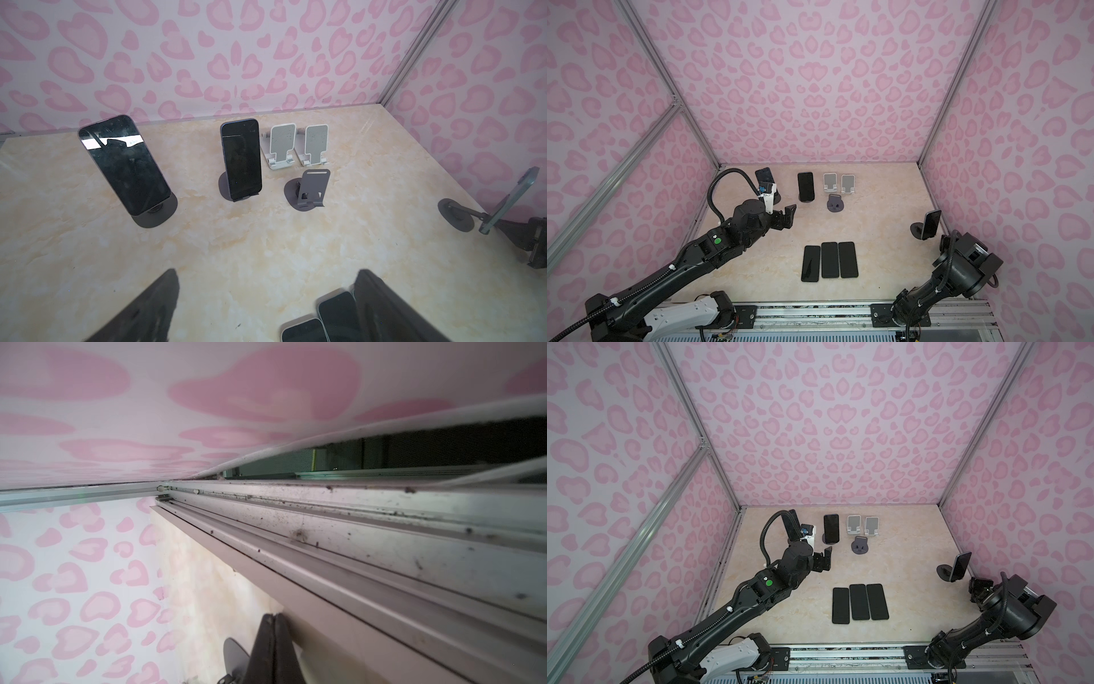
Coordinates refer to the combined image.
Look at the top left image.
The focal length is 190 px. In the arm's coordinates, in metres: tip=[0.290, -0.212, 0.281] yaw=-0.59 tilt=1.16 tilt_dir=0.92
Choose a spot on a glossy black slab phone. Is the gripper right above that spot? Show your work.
Glossy black slab phone: pixel (124, 163)
Spot straight below the gripper: (238, 323)
Offset right in the picture ≈ -0.201 m
Offset up in the picture ≈ 0.185 m
Picture right, in the arm's axes = (cos(yaw), sin(yaw)) = (cos(-0.59), sin(-0.59)) = (0.831, -0.556)
Picture up, in the arm's axes = (-sin(yaw), cos(yaw)) = (0.556, 0.831)
Move = offset right * picture right + offset up * picture up = -0.201 * (0.831, -0.556) + 0.185 * (0.556, 0.831) = (-0.064, 0.265) m
New position = tip + move = (0.290, -0.212) + (-0.064, 0.265) = (0.226, 0.053) m
Length of the move = sqrt((-0.064)^2 + 0.265^2) = 0.273 m
Lined up (within 0.02 m)? 0.273 >= 0.02, so no
